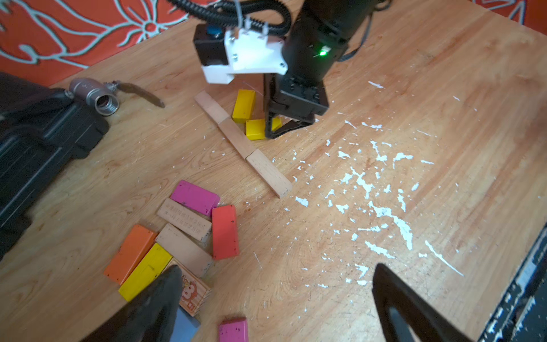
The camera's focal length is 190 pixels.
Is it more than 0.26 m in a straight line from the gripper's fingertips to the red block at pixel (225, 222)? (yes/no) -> No.
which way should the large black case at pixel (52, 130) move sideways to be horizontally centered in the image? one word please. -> Right.
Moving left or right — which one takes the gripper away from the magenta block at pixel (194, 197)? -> Right.
